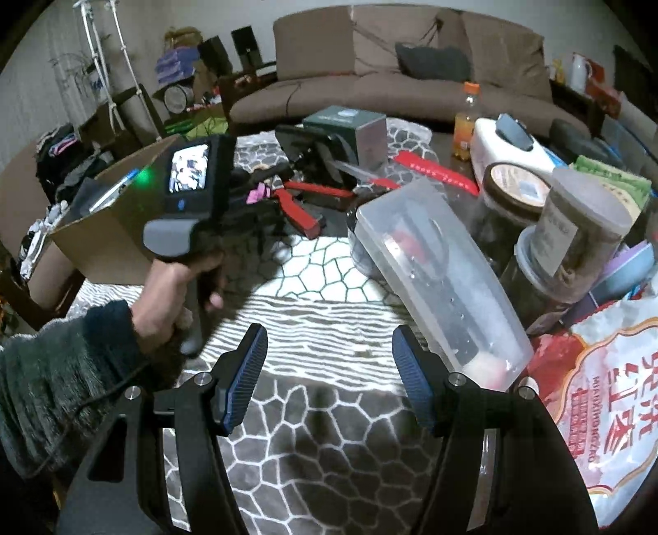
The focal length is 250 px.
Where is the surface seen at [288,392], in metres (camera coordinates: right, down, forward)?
(-0.035, 0.116, 0.211)

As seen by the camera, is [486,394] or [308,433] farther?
[308,433]

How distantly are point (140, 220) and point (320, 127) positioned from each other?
29.8cm

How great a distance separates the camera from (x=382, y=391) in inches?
7.82

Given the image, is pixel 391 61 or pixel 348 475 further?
pixel 391 61

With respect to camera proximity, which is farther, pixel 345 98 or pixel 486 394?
pixel 345 98

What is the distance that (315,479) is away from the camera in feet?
0.51

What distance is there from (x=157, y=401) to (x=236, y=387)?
0.03 m

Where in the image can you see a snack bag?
(608, 399)

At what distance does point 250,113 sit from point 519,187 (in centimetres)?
124.0

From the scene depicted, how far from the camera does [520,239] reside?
18.2cm

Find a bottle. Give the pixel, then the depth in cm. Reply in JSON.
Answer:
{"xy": [466, 119], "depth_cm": 36.4}

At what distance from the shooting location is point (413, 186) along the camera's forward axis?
20.0 cm

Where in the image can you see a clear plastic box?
[435,280]

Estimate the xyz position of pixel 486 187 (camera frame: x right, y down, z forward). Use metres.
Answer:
(0.168, -0.082, 0.220)

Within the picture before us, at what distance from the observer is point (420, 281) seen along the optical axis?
0.18m

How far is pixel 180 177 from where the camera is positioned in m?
0.21

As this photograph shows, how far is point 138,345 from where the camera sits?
17.8cm

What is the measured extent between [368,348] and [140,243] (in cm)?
29.7

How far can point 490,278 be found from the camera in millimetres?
179
